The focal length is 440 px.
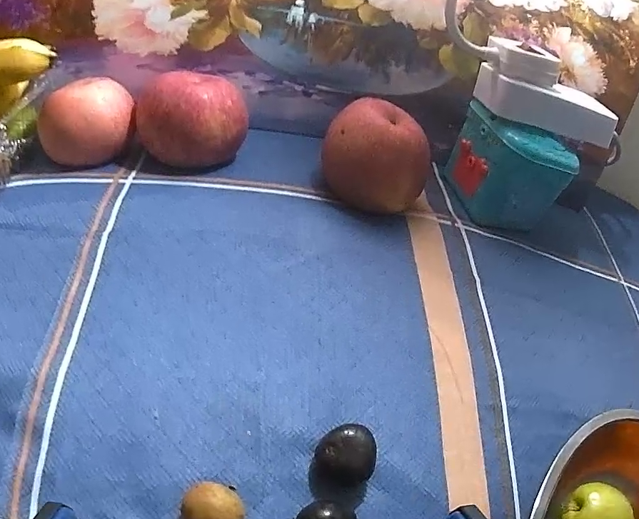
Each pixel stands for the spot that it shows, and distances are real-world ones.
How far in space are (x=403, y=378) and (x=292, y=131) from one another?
23.1 cm

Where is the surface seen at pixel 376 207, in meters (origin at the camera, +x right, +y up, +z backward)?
(0.039, 0.037, -0.299)

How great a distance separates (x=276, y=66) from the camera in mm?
329

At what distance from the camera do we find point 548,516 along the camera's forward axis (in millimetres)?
182

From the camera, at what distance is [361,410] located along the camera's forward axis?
0.204 m

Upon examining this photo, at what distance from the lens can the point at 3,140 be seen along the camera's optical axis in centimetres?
23.7

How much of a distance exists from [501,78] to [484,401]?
0.715 ft

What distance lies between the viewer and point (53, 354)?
7.36 inches

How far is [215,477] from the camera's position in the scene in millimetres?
166

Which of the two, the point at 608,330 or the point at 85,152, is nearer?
the point at 85,152

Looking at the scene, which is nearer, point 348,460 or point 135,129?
point 348,460

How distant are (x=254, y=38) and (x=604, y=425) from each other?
35.1 cm

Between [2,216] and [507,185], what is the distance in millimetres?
359

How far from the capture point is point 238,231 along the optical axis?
26.7cm

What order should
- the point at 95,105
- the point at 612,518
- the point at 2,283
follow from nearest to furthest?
the point at 612,518, the point at 2,283, the point at 95,105

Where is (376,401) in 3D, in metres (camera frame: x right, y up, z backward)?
(0.030, -0.070, -0.210)

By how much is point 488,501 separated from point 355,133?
0.227 metres

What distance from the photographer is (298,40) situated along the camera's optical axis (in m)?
0.317

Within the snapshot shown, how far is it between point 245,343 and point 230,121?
15.7 centimetres

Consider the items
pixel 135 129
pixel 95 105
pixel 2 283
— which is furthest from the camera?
pixel 135 129

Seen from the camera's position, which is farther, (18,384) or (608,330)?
(608,330)

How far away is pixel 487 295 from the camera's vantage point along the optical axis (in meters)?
0.284

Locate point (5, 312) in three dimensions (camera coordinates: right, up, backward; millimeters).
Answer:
(-172, -19, -196)
